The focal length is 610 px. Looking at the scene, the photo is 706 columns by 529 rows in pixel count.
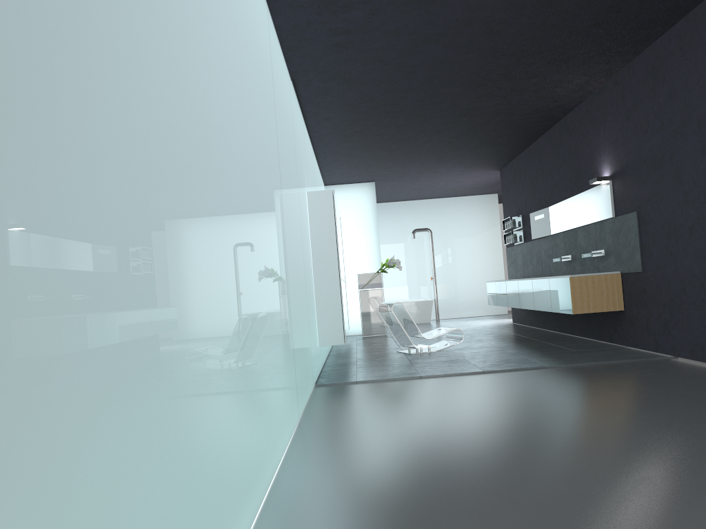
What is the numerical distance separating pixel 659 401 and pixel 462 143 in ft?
25.1

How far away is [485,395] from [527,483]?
266 centimetres

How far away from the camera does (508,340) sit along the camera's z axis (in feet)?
35.9

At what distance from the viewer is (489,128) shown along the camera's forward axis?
1083 cm

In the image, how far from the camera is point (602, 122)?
895cm

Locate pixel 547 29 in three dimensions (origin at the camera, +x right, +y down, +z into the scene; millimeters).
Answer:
(2116, -2712, 6665)

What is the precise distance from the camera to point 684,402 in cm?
501

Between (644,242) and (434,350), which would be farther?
(434,350)

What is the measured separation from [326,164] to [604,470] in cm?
1016

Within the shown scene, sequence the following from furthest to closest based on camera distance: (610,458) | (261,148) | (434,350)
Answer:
(434,350) → (261,148) → (610,458)

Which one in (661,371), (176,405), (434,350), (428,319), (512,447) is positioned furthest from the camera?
(428,319)

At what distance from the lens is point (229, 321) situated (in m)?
2.88

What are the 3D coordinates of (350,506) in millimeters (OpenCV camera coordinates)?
(-13, 1203, 3210)

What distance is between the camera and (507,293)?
12341 millimetres

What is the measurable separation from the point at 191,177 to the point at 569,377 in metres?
5.41

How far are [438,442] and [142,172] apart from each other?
320 cm

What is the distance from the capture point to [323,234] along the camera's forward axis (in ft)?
28.6

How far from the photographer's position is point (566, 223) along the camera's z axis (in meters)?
10.7

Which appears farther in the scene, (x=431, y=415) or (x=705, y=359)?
(x=705, y=359)

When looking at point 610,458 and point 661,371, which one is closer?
point 610,458

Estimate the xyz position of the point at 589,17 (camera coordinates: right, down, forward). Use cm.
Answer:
(249, -275, 644)

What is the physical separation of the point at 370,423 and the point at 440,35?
4197mm

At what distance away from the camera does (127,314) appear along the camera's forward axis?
1.61m
